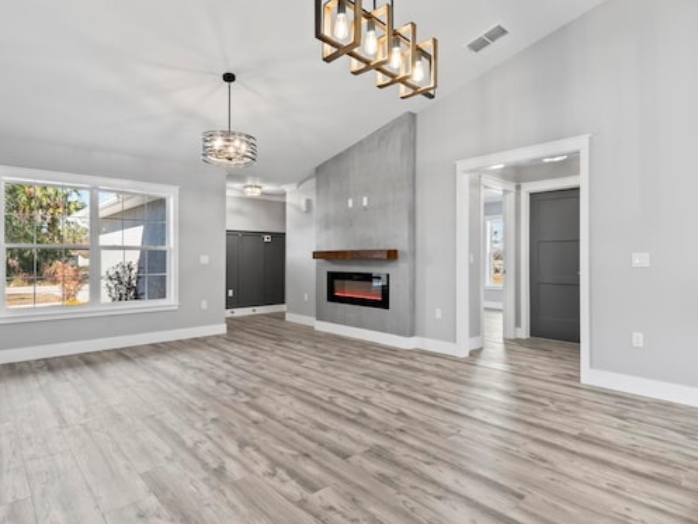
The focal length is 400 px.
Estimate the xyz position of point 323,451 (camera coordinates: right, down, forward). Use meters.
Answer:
(-0.16, 1.18, 2.54)

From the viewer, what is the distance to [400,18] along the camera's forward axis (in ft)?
12.5

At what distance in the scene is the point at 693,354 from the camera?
345 centimetres

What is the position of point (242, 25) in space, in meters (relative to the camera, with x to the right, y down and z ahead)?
(-0.92, -2.03, 3.41)

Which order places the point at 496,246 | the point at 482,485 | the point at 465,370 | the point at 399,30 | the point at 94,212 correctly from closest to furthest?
the point at 482,485 → the point at 399,30 → the point at 465,370 → the point at 94,212 → the point at 496,246

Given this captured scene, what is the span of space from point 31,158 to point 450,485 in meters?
5.66

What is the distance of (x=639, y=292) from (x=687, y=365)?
0.68 metres

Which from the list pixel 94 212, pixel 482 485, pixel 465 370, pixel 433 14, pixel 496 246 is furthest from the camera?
pixel 496 246

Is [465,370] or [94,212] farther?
[94,212]

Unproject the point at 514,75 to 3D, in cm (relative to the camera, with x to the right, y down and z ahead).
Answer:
(185, -210, 453)

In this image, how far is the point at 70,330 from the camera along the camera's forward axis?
507 cm

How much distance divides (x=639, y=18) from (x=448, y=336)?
374 cm

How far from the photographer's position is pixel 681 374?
3505 millimetres

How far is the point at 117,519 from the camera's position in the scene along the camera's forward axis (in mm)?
1866

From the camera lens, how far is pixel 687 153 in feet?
11.4

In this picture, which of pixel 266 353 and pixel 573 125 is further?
pixel 266 353

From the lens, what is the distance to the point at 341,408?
129 inches

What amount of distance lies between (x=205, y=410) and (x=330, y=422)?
1.03 m

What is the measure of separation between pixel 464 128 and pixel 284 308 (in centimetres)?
616

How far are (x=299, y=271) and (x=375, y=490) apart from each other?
20.1ft

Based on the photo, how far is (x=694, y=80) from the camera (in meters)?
3.42

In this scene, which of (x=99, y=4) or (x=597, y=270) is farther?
(x=597, y=270)

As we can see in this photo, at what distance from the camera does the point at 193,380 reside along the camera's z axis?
4.01 metres
